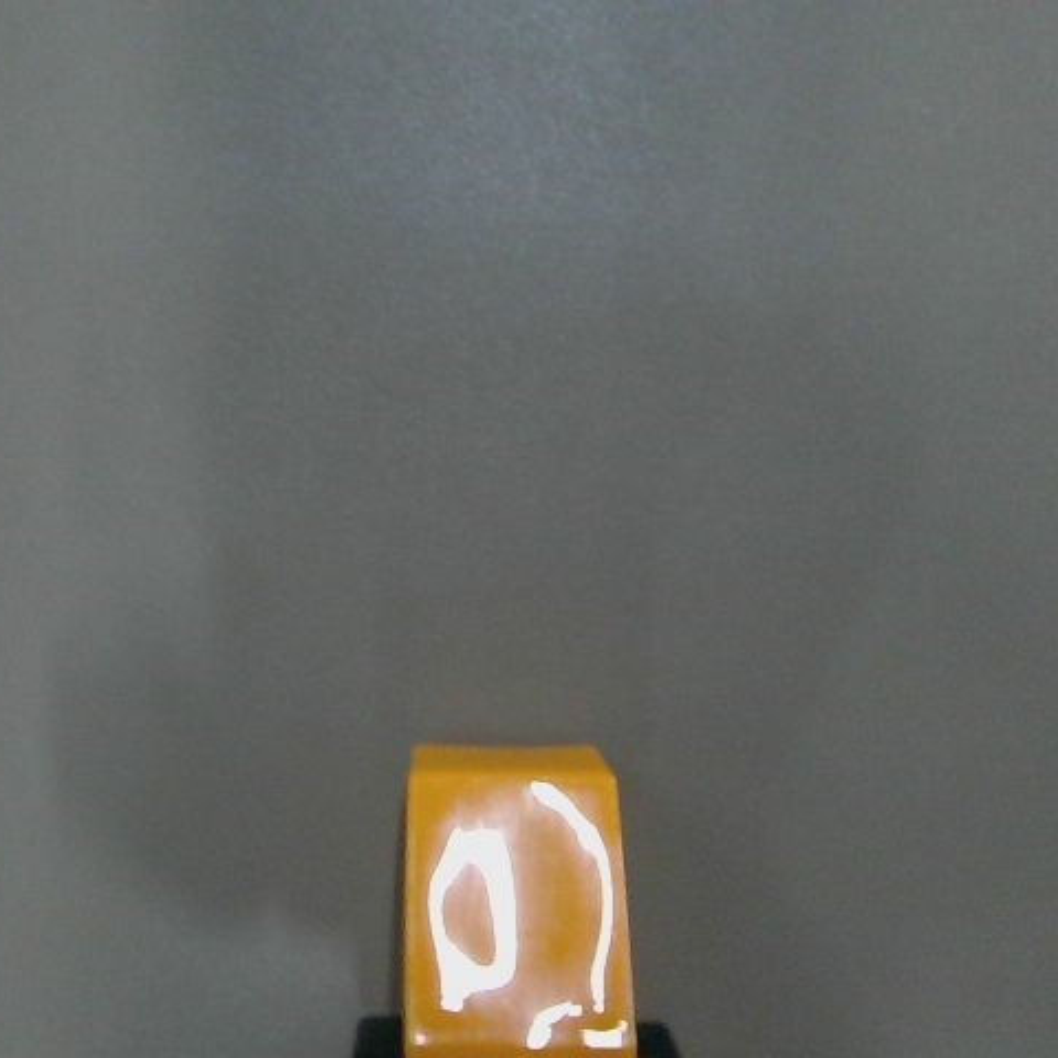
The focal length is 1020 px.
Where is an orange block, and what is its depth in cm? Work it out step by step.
Position in the image: (519, 968)
Edge pixels: (404, 901), (624, 901)
Apparent span = 624 - 404 = 220 px
True span ~ 3.1 cm
Depth = focal length * true span / apparent span = 1020 * 3.1 / 220 = 14.4 cm
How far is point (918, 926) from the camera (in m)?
0.17
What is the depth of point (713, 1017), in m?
0.17
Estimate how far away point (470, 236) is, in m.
0.17
